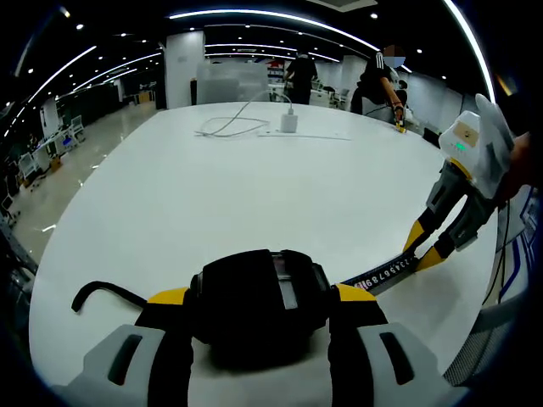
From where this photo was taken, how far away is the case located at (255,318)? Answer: Approximately 0.065 m.
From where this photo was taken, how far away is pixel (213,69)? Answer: Approximately 0.773 m.
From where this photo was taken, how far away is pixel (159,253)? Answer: Approximately 0.163 m.
